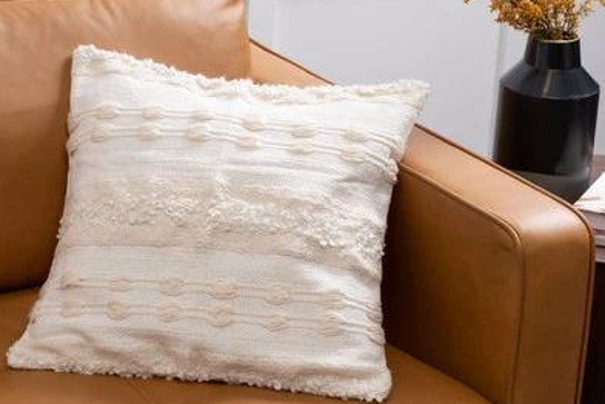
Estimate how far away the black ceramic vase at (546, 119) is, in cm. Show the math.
Endpoints: (577, 38), (560, 197)
True size ≈ 26.5 cm
Size in the image = sqrt((577 - 560)^2 + (197 - 38)^2) = 160 px
Focal length ≈ 1380 px
Distance from the camera = focal length * true size / size in the image = 1380 * 26.5 / 160 = 228.6 cm
